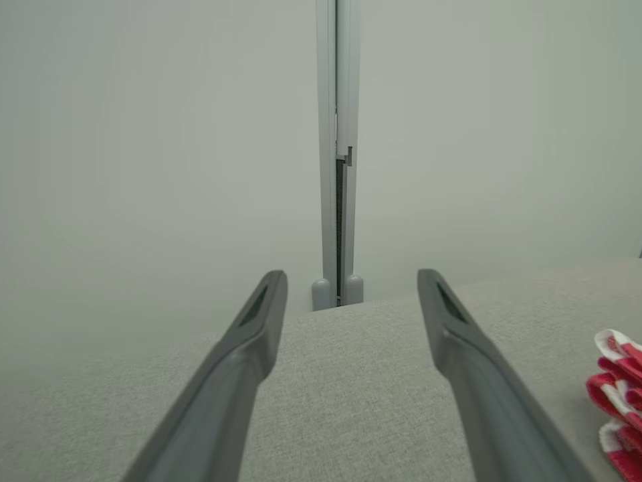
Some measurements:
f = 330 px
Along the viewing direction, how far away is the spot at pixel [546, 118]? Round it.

Roughly 67 cm from the viewpoint.

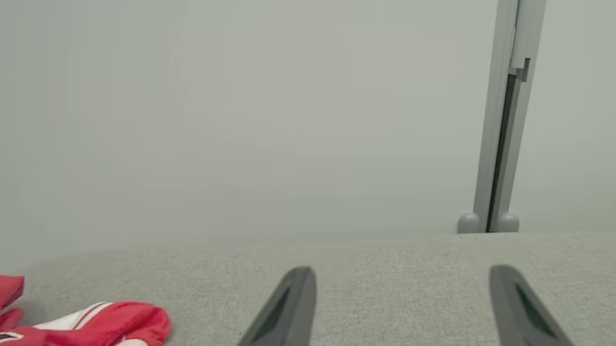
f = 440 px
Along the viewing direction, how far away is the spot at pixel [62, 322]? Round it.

Roughly 32 cm from the viewpoint.

